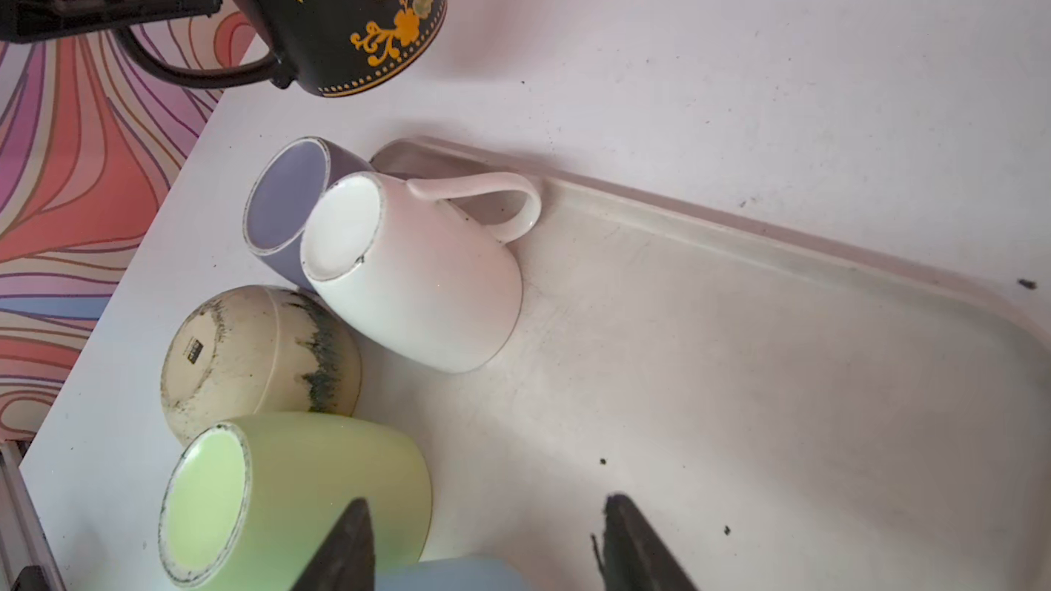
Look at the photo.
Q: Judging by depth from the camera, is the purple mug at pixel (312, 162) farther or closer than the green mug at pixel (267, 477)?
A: farther
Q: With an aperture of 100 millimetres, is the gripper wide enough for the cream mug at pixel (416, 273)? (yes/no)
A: yes
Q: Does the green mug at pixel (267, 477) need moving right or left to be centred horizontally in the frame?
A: right
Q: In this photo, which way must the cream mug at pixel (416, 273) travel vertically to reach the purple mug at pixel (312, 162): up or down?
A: up
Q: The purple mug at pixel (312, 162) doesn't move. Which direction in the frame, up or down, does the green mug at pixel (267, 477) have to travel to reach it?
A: up
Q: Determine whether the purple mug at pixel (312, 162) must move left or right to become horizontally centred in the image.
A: right
